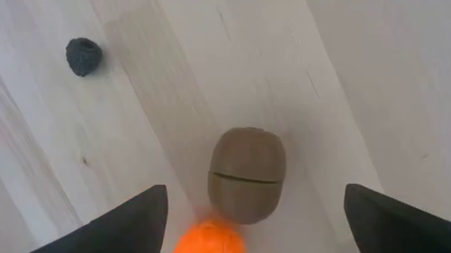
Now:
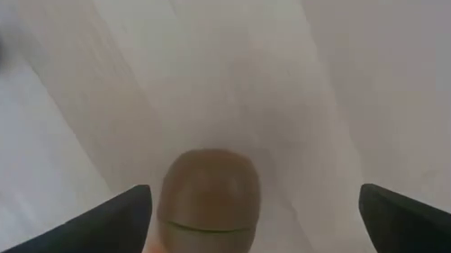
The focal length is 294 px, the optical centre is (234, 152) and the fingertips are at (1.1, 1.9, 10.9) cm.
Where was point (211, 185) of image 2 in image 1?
[251, 148]
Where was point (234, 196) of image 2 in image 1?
[267, 159]
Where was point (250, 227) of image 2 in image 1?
[278, 182]
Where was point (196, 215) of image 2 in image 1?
[239, 168]
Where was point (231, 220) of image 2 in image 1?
[264, 174]
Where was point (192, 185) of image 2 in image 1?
[237, 147]
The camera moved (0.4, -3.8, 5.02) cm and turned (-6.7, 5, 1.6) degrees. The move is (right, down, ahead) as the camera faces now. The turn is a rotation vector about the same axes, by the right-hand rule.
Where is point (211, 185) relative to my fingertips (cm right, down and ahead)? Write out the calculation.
Same point in image 1: (251, 148)
Lens distortion: small
Without the rotation = (251, 148) rotated by (6.7, -5, -1.6) degrees = (225, 113)
Disparity in y = 113 - 185 = -72 px
Pixels from centre = 113 - 152 = -39 px
Depth = (focal length * move down - pixels from centre * move ahead) / disparity = (294 * (-3.8) - (-39) * 5.02) / (-72) = (-1117.2 - (-195.78)) / (-72) = -921.42 / (-72) = 12.8 cm
Right of the camera = (x - centre x) * depth / focal length = (211 - 234) * 12.8 / 294 = -1.0 cm
Down from the camera = (y - centre y) * depth / focal length = (185 - 152) * 12.8 / 294 = 1.4 cm
From the fingertips = (right, down, depth) - fingertips = (-1.0, 1.4, 12.8) - (1.1, 1.9, 10.9) = (-2.1, -0.5, 1.9) cm
If I closed now, would that point be between the fingertips? no
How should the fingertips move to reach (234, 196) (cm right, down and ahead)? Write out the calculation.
Same point in image 1: (267, 159)
Lens distortion: small
Without the rotation = (267, 159) rotated by (6.7, -5, -1.6) degrees = (241, 124)
Disparity in y = 124 - 196 = -72 px
Pixels from centre = 124 - 152 = -28 px
Depth = (focal length * move down - pixels from centre * move ahead) / disparity = (294 * (-3.8) - (-28) * 5.02) / (-72) = (-1117.2 - (-140.56)) / (-72) = -976.64 / (-72) = 13.6 cm
Right of the camera = (x - centre x) * depth / focal length = (234 - 234) * 13.6 / 294 = 0.0 cm
Down from the camera = (y - centre y) * depth / focal length = (196 - 152) * 13.6 / 294 = 2.0 cm
From the fingertips = (right, down, depth) - fingertips = (0.0, 2.0, 13.6) - (1.1, 1.9, 10.9) = (-1.1, 0.1, 2.7) cm
If I closed now, would that point be between the fingertips? no
